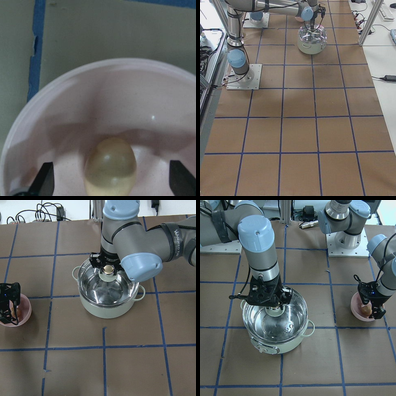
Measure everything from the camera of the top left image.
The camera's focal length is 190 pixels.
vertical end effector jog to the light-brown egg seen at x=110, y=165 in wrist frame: up 0.3 inches
